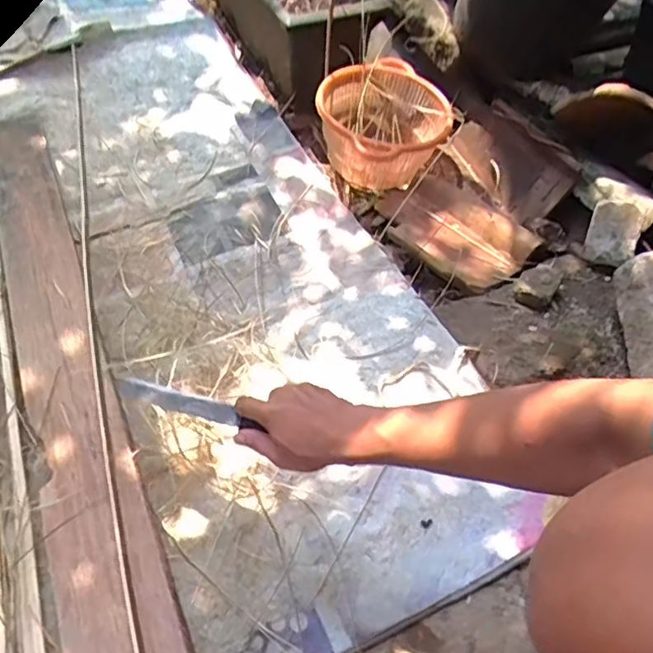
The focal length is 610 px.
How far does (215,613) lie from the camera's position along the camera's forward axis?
0.662 meters

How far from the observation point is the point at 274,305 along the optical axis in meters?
1.001

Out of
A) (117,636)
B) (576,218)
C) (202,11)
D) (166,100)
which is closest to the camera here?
(117,636)

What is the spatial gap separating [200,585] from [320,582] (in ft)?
0.438

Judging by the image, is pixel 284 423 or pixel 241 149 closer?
pixel 284 423

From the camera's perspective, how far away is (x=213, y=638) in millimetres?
644

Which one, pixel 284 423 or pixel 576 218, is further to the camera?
pixel 576 218

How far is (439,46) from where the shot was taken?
1218 mm

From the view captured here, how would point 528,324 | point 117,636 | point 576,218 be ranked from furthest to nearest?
point 576,218, point 528,324, point 117,636

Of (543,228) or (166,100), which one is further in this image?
(166,100)

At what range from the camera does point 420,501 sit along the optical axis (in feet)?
2.433

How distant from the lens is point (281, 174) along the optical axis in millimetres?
1238

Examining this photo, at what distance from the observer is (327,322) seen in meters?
0.967

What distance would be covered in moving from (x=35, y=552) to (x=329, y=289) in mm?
569

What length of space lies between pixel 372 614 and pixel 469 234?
0.672 metres

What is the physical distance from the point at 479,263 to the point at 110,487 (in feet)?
2.244

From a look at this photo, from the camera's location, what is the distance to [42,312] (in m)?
0.864

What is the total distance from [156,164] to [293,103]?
0.320m

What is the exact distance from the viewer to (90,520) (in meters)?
0.643

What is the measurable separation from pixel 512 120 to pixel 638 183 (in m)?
0.259

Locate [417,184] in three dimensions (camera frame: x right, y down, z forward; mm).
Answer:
(174, -272, 1160)

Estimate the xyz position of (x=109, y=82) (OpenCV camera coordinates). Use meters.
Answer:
(-0.496, -0.556, 1.387)

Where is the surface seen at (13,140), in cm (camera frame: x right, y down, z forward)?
(-64.0, -38.0, 124.1)
